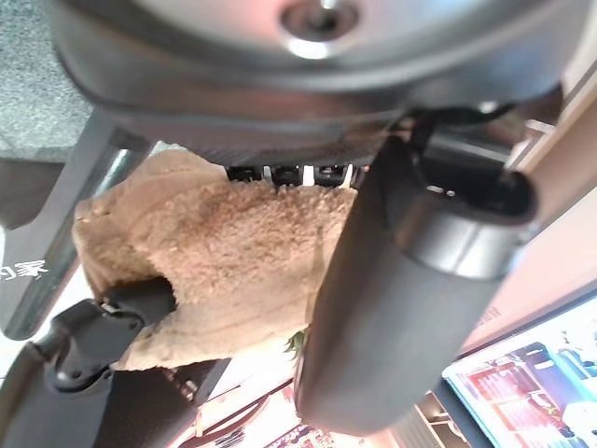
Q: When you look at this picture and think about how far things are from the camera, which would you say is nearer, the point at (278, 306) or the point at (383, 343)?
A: the point at (383, 343)
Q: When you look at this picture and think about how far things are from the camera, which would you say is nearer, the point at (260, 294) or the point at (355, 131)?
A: the point at (355, 131)
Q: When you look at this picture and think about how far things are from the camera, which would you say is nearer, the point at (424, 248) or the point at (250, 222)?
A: the point at (424, 248)
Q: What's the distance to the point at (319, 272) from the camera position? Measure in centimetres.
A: around 13.0 centimeters
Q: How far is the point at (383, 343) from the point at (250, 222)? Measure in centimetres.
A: around 7.8 centimeters
